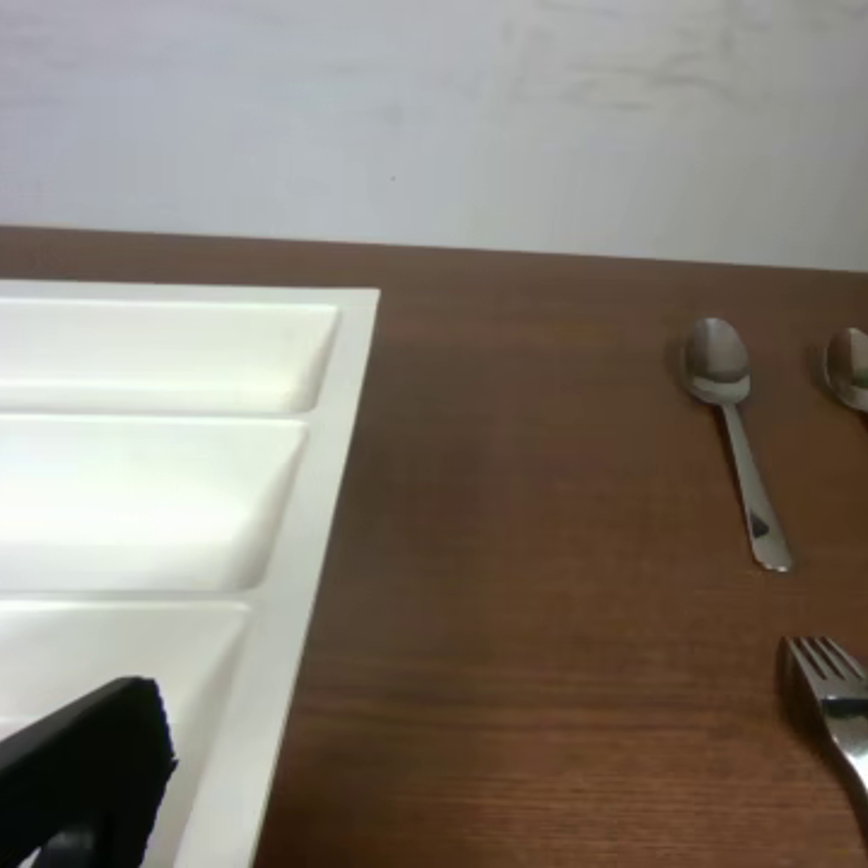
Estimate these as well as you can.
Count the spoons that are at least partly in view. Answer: Two spoons
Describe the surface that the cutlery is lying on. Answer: The cutlery is lying on a brown surface with a wood grain.
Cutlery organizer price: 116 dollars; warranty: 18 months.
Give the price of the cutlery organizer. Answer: 116 dollars
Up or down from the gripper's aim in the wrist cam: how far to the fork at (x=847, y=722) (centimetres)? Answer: down by 13.1cm
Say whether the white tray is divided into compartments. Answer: Yes, the white tray is divided into compartments.
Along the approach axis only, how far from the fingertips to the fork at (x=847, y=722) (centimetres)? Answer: 13.1cm
